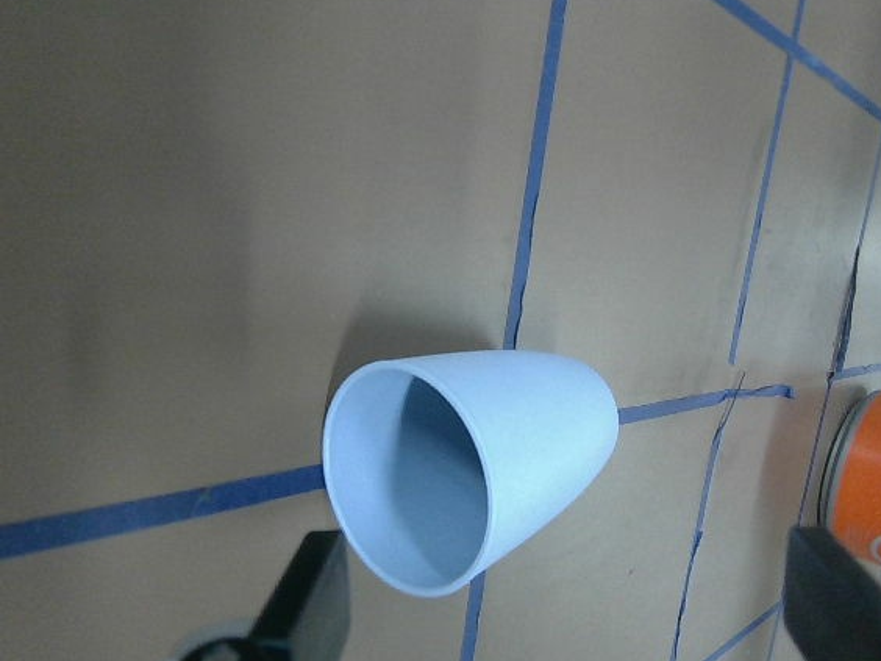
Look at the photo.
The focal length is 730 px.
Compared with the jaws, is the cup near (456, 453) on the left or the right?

left

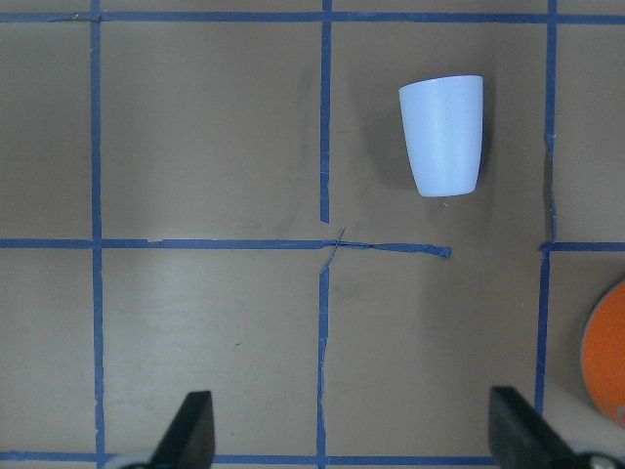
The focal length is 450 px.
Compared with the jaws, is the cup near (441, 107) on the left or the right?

right

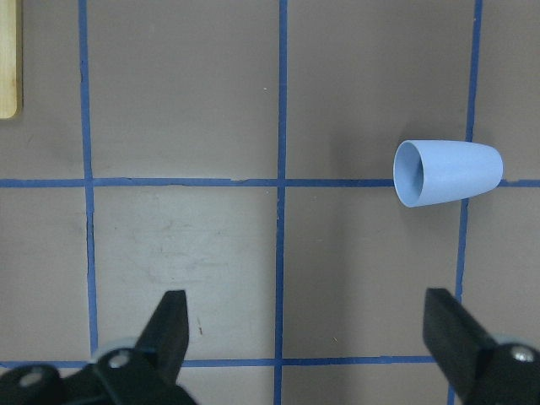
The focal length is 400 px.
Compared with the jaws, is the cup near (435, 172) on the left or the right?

right

